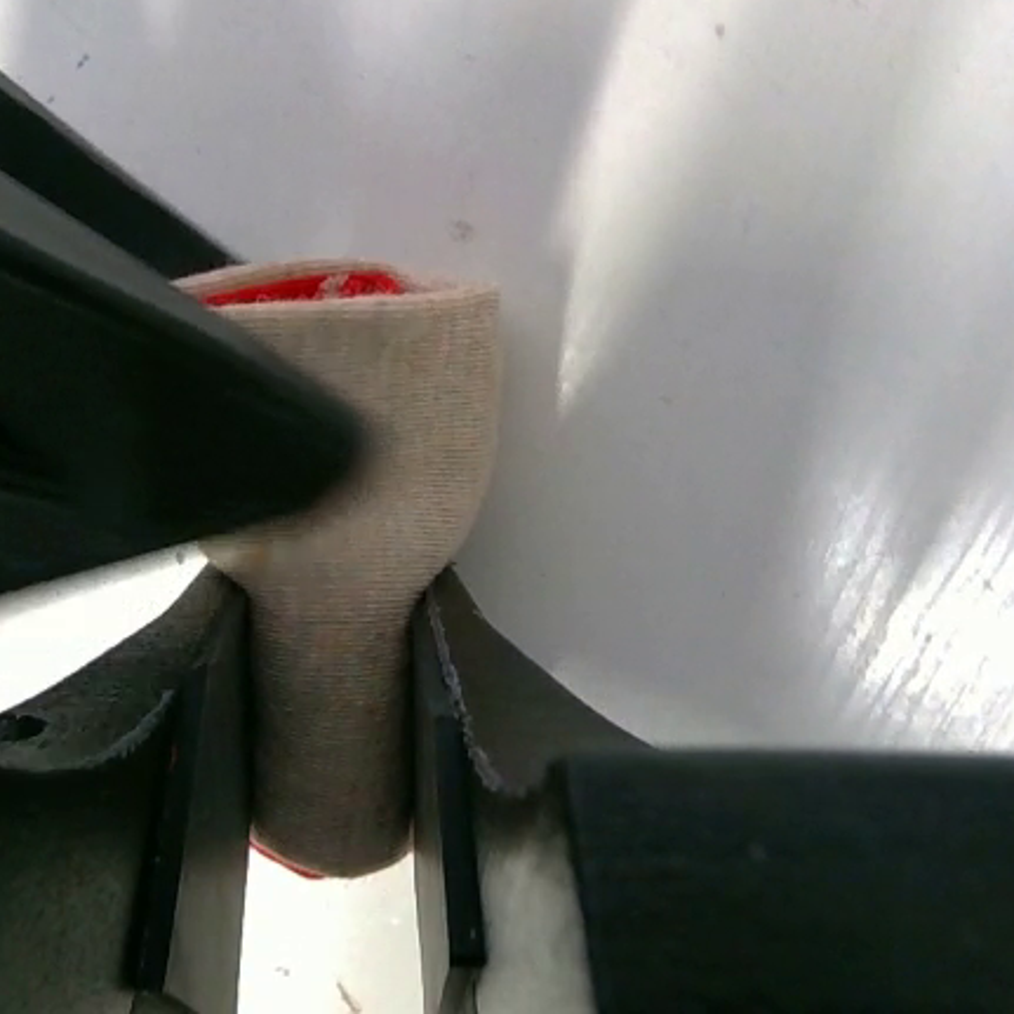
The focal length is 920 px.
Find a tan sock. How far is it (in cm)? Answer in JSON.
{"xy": [335, 577], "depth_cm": 11.5}
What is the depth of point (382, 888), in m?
0.171
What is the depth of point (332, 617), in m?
0.117
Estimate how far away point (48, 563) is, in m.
0.096
